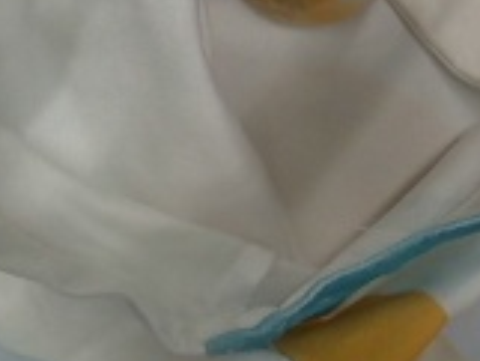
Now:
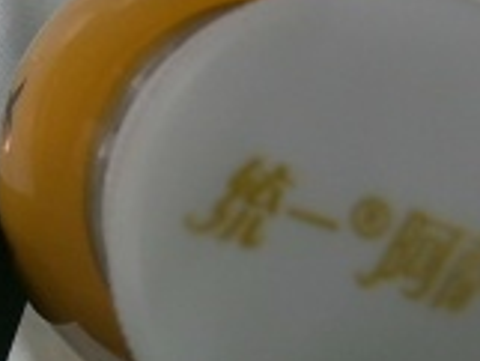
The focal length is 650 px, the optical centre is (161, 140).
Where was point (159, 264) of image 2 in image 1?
out of view
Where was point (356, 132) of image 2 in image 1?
out of view
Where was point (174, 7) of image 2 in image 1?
out of view
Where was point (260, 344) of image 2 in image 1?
out of view
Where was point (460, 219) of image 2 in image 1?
out of view
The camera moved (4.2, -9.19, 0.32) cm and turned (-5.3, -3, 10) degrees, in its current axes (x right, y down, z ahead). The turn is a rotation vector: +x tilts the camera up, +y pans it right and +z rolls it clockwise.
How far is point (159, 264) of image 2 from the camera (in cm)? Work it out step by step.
In image 1: out of view, so can't triangulate
Depth ≈ 4.9 cm
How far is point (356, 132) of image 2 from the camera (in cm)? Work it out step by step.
In image 1: out of view, so can't triangulate
Depth ≈ 4.9 cm
